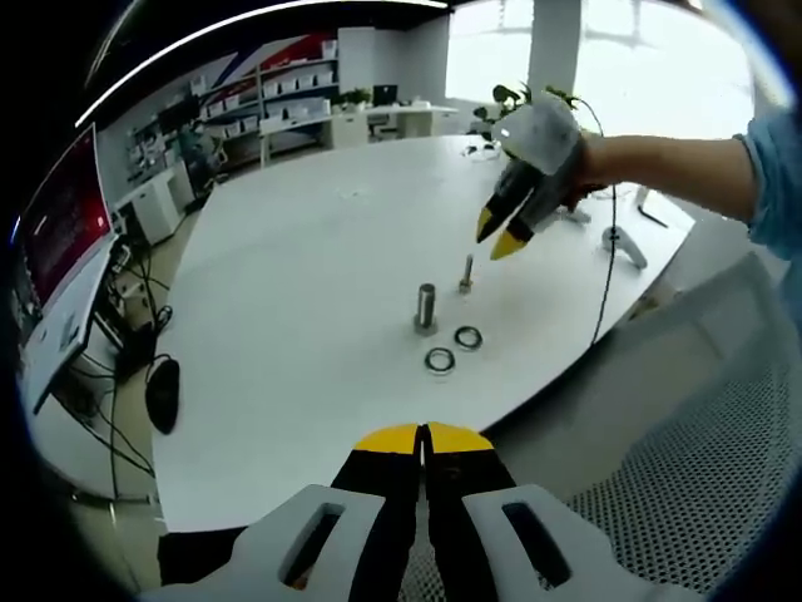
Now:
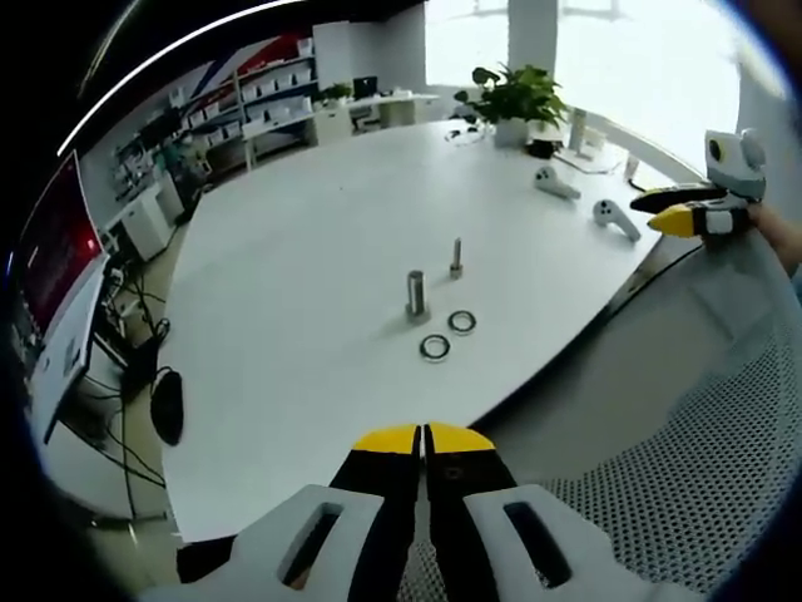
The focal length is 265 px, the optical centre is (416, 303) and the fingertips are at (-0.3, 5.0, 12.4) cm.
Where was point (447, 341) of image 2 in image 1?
[452, 355]
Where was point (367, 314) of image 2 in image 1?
[374, 322]
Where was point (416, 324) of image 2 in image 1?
[423, 336]
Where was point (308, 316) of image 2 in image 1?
[314, 319]
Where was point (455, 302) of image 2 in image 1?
[463, 318]
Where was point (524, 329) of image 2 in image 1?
[528, 349]
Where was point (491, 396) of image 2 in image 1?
[492, 414]
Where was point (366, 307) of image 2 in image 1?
[373, 315]
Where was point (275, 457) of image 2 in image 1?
[271, 455]
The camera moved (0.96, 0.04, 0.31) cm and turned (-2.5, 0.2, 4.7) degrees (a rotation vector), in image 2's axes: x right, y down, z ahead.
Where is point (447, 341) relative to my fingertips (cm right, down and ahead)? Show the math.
Match in image 1: (452, 355)
Lens distortion: small
Without the rotation = (452, 355) rotated by (2.5, -0.2, -4.7) degrees = (454, 340)
Shift in x = 454 - 447 = 7 px, too small to triangulate
Estimated depth ~ 30.8 cm
Right of the camera = (x - centre x) * depth / focal length = (447 - 416) * 30.8 / 265 = 3.6 cm
Down from the camera = (y - centre y) * depth / focal length = (341 - 303) * 30.8 / 265 = 4.4 cm
Offset = (right, down, depth) - fingertips = (3.6, 4.4, 30.8) - (-0.3, 5.0, 12.4) = (3.9, -0.6, 18.4) cm
Between the fingers? no
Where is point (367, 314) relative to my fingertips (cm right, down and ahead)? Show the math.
Match in image 1: (374, 322)
Lens distortion: small
Without the rotation = (374, 322) rotated by (2.5, -0.2, -4.7) degrees = (374, 314)
Shift in x = 374 - 367 = 7 px, too small to triangulate
Estimated depth ~ 34.4 cm
Right of the camera = (x - centre x) * depth / focal length = (367 - 416) * 34.4 / 265 = -6.4 cm
Down from the camera = (y - centre y) * depth / focal length = (314 - 303) * 34.4 / 265 = 1.4 cm
Offset = (right, down, depth) - fingertips = (-6.4, 1.4, 34.4) - (-0.3, 5.0, 12.4) = (-6.1, -3.6, 22.0) cm
Between the fingers? no
